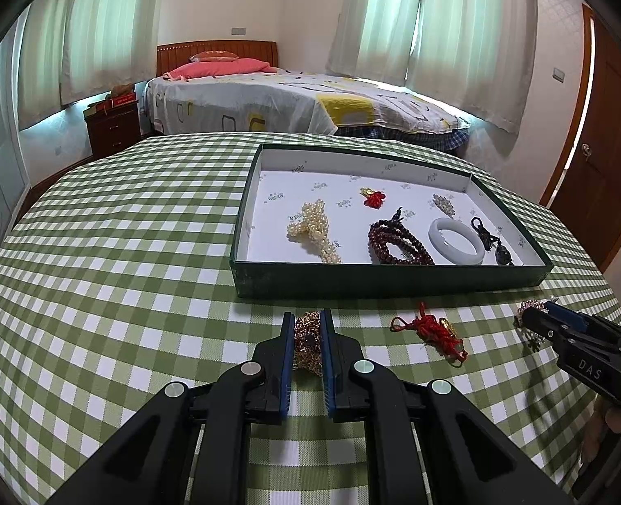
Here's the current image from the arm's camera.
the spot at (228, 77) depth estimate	134.8 cm
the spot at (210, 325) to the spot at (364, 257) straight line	13.1 cm
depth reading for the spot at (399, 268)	15.2 cm
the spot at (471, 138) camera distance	138.2 cm
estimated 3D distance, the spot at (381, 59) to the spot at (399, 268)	204.6 cm
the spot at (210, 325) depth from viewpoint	14.6 cm
